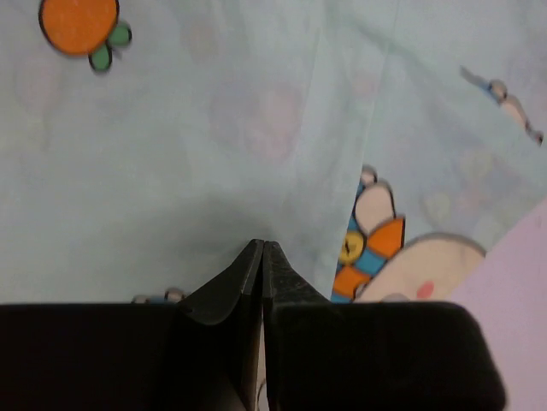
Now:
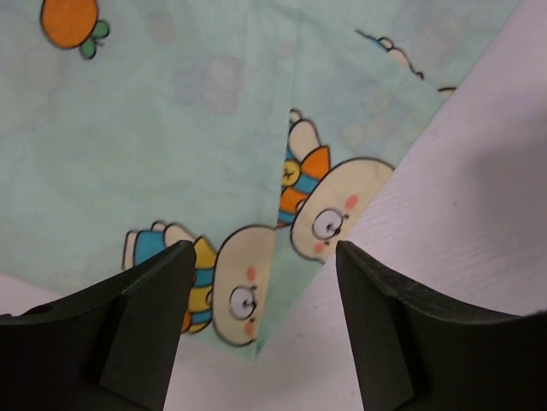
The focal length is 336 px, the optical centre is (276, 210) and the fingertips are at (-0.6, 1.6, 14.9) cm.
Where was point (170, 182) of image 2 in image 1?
[193, 243]
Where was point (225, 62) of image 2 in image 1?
[282, 93]
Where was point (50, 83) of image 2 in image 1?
[49, 99]
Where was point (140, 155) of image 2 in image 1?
[157, 203]
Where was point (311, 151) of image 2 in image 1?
[382, 222]
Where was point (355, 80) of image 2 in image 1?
[451, 135]
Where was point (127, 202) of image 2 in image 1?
[135, 262]
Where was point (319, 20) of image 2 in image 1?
[414, 51]
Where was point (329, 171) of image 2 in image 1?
[401, 249]
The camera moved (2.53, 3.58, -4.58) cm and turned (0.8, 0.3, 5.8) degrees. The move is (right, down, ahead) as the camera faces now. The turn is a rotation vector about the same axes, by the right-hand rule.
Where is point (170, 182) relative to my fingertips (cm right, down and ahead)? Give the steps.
In image 1: (193, 243)
Lens distortion: small
Corrected for the turn = (193, 243) rotated by (-0.8, -0.3, -5.8) degrees = (195, 256)
Disparity in y = 256 - 182 = 74 px
Pixels from centre = 256 - 210 = 46 px
Depth = (focal length * move down - pixels from centre * move ahead) / disparity = (336 * 3.58 - 46 * (-4.58)) / 74 = (1202.88 - (-210.68)) / 74 = 1413.56 / 74 = 19.1 cm
Right of the camera = (x - centre x) * depth / focal length = (170 - 276) * 19.1 / 336 = -6.0 cm
Down from the camera = (y - centre y) * depth / focal length = (182 - 210) * 19.1 / 336 = -1.6 cm
Offset = (right, down, depth) - fingertips = (-6.0, -1.6, 19.1) - (-0.6, 1.6, 14.9) = (-5.4, -3.2, 4.2) cm
Would the fingertips close on that exact spot? no
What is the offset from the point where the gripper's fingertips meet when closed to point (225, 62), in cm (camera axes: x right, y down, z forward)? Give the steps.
In image 1: (282, 93)
Lens distortion: small
Corrected for the turn = (282, 93) rotated by (-0.8, -0.3, -5.8) degrees = (269, 98)
Disparity in x = 269 - 225 = 44 px
Pixels from centre = 269 - 276 = -7 px
Depth = (focal length * move right - pixels from centre * move ahead) / disparity = (336 * 2.53 - (-7) * (-4.58)) / 44 = (850.08 - 32.06) / 44 = 818.02 / 44 = 18.6 cm
Right of the camera = (x - centre x) * depth / focal length = (225 - 276) * 18.6 / 336 = -2.8 cm
Down from the camera = (y - centre y) * depth / focal length = (62 - 210) * 18.6 / 336 = -8.2 cm
Offset = (right, down, depth) - fingertips = (-2.8, -8.2, 18.6) - (-0.6, 1.6, 14.9) = (-2.2, -9.8, 3.7) cm
Would the fingertips close on that exact spot? no
